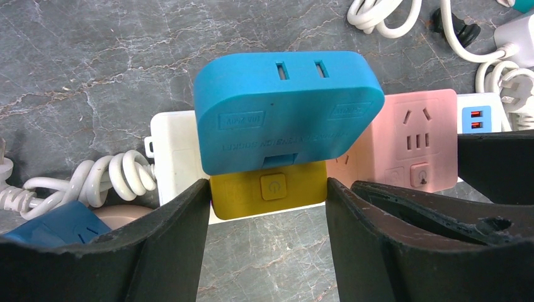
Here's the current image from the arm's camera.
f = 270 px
If the blue adapter seen at (288, 105) had to go to where the chunky yellow plastic plug block seen at (250, 193) is, what would the move be in the camera's left/right, up/down and forward/back directions? Round it. Answer: left 1 centimeter, down 3 centimeters and forward 5 centimeters
The dark-blue cube adapter seen at (67, 226) is the destination. Which way should the chunky yellow plastic plug block seen at (250, 193) be pushed: left or right? Answer: left
In this photo, which way must the dark-blue cube adapter seen at (67, 226) travel vertically to reach the blue adapter seen at (288, 105): up or down? Answer: up
Looking at the blue adapter seen at (288, 105), would the dark-blue cube adapter seen at (67, 226) have to come closer to the camera or go farther from it to end up there? Answer: closer
